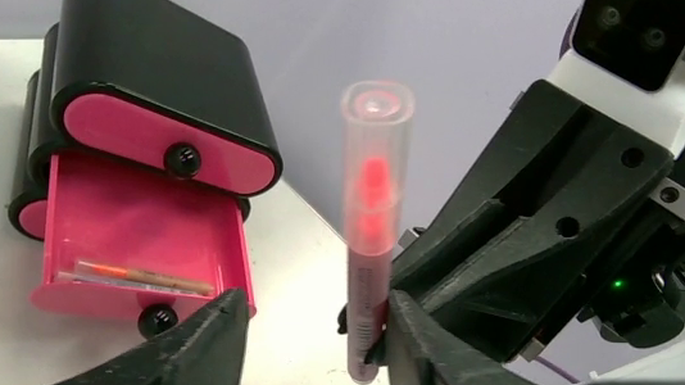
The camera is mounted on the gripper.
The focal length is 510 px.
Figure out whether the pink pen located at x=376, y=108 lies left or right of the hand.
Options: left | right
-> right
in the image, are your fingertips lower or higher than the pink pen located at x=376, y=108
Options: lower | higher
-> lower
